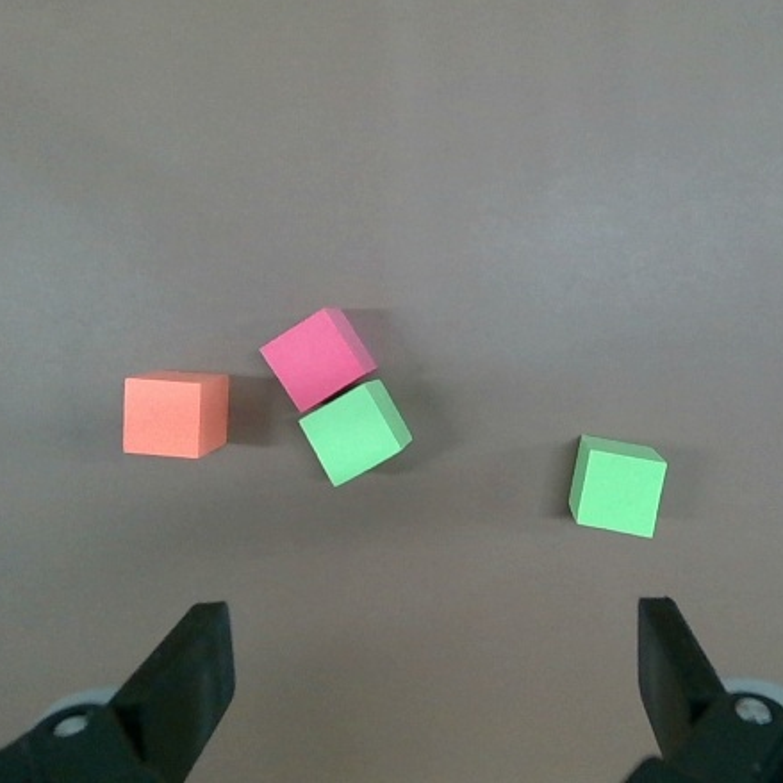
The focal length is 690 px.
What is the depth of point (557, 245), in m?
0.569
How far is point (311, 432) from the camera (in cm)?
52.6
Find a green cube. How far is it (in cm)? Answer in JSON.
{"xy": [357, 430], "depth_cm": 52.3}
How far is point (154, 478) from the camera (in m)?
0.594
